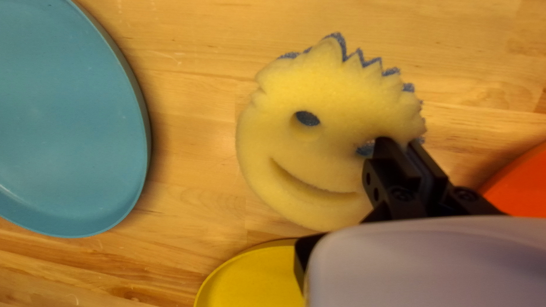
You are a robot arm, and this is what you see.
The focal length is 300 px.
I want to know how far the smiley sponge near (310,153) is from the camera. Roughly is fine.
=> 0.16 meters
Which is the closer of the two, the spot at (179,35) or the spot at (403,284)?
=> The spot at (403,284)
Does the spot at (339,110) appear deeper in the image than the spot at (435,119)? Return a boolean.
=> False
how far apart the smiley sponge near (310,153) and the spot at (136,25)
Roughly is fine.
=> 0.18 meters
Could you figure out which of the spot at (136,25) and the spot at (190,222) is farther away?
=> The spot at (190,222)
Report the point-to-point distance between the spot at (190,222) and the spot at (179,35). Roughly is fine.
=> 0.17 meters
